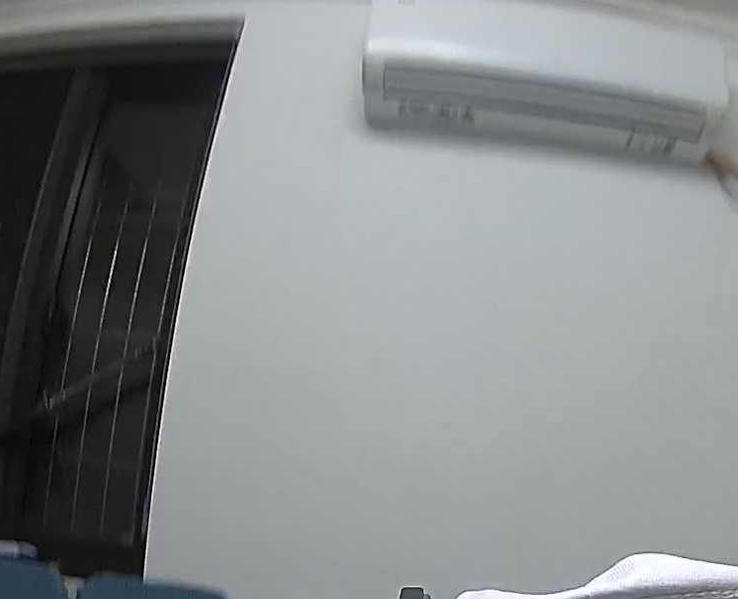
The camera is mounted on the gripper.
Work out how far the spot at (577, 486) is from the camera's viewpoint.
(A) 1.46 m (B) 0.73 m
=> (A)
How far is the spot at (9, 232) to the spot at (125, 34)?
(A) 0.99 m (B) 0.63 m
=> (B)
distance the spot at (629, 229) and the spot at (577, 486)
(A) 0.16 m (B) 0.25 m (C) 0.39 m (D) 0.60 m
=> (D)
